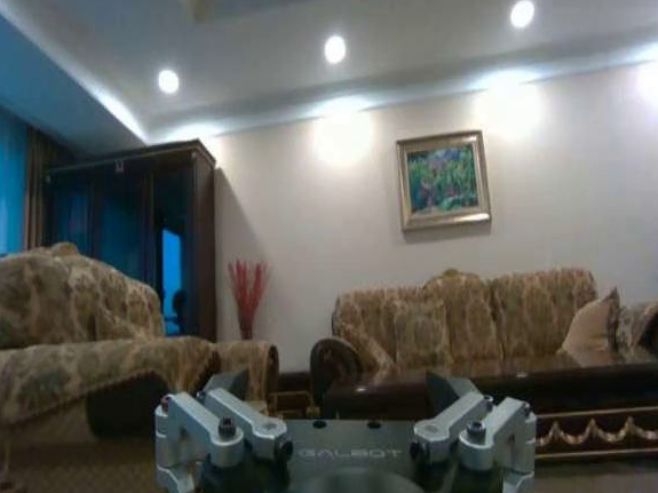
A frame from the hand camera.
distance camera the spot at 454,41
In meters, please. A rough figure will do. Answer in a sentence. In camera coordinates, the spot at 454,41 has a depth of 3.4 meters.
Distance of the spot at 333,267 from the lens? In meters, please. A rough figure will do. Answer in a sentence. The spot at 333,267 lies at roughly 3.5 meters from the camera.
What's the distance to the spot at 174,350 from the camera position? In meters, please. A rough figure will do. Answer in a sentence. Along the camera's viewing axis, the spot at 174,350 is 1.1 meters out.
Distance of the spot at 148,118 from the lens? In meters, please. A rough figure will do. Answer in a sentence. In this image, the depth of the spot at 148,118 is roughly 3.8 meters.
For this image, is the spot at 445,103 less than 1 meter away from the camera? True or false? False.
